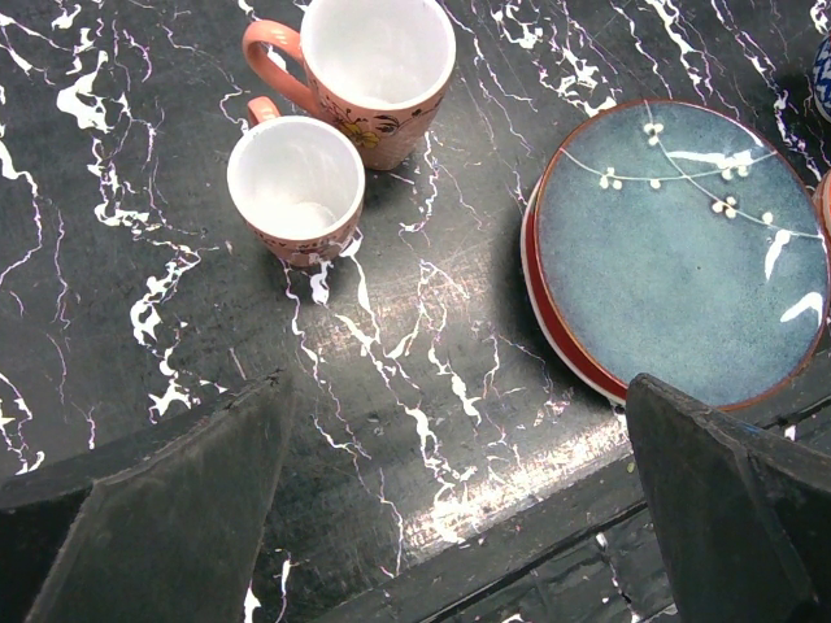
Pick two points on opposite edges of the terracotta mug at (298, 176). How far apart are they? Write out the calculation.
Actual span ≈ 7.3 cm
Edge pixels: (268, 247), (321, 122)
Apparent span = sqrt((321 - 268)^2 + (247 - 122)^2) = 136 px
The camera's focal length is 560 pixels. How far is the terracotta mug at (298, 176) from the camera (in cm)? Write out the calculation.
Distance from the camera = focal length * actual span / apparent span = 560 * 7.3 / 136 = 30.1 cm
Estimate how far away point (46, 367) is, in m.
0.33
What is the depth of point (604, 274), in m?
0.36
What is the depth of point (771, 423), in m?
0.42
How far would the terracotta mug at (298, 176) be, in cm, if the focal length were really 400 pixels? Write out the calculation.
Distance from the camera = focal length * actual span / apparent span = 400 * 7.3 / 136 = 21.5 cm
